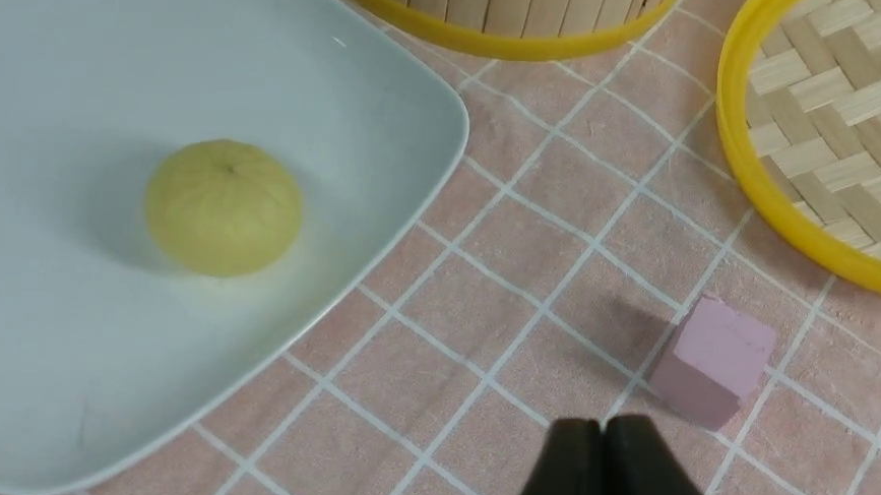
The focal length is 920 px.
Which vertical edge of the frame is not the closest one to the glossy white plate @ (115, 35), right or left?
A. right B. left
A.
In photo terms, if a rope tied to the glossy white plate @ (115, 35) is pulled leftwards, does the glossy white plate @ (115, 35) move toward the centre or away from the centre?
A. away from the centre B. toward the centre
A.
